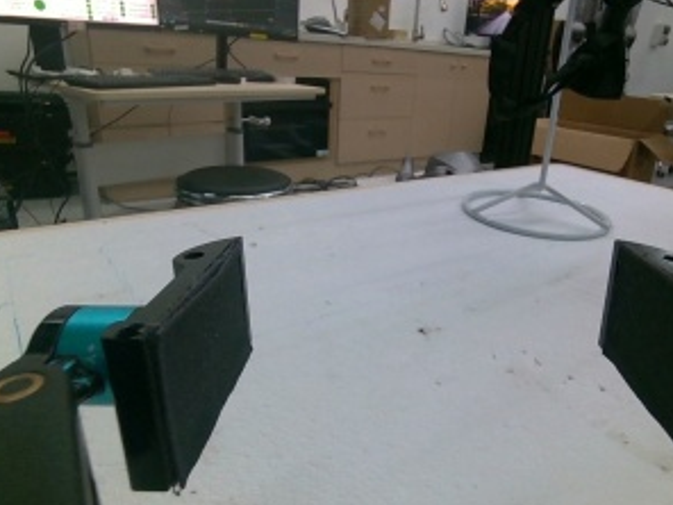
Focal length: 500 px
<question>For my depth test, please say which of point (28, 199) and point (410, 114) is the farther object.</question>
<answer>Point (410, 114).</answer>
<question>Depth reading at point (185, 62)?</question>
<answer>About 7.8 feet.</answer>
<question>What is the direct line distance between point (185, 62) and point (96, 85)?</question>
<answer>About 3.9 feet.</answer>
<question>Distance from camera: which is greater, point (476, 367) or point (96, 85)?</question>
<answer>Point (96, 85).</answer>
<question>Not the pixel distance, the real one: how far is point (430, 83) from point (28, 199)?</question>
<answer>About 7.7 feet.</answer>
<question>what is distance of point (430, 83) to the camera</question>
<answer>About 10.4 feet.</answer>
